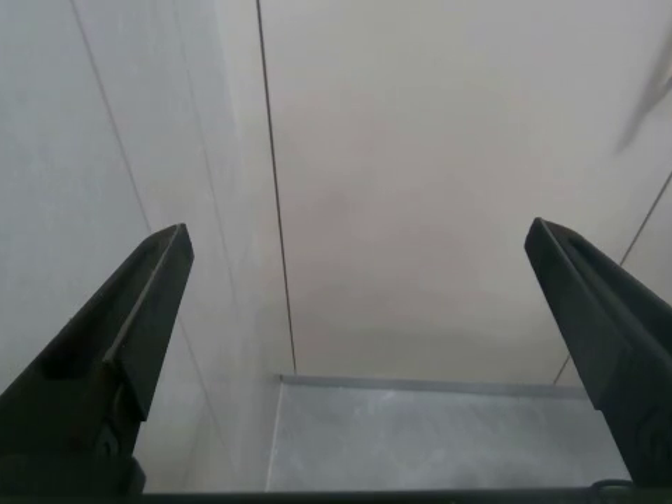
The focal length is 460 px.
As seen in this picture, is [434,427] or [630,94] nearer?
[630,94]

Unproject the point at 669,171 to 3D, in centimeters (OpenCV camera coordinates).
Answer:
(36.1, -8.7, 49.7)

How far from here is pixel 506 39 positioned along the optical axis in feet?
1.377

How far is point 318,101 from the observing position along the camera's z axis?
46.2 cm

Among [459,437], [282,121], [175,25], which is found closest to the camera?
[175,25]

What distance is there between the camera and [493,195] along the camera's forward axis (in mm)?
522

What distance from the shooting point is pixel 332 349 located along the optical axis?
2.276 ft

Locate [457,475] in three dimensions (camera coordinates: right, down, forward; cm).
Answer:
(19.6, 36.1, 73.2)

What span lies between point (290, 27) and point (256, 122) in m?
0.101

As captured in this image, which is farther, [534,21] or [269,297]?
[269,297]

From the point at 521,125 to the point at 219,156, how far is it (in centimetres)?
30.6

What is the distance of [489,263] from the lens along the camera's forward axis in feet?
1.912

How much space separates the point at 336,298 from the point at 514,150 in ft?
0.956

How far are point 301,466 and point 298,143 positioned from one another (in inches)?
20.72

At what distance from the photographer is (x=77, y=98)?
9.25 inches

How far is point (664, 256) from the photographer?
1.887 feet

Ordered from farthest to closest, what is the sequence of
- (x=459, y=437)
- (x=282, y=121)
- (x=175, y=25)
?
(x=459, y=437)
(x=282, y=121)
(x=175, y=25)

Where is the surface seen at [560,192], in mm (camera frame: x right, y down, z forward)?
(252, -67, 516)

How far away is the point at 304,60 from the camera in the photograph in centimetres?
43.6

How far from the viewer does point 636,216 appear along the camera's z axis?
1.749ft

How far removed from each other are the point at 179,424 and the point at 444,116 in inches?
15.00

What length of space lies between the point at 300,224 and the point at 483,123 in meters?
0.233

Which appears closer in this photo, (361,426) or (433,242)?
(433,242)
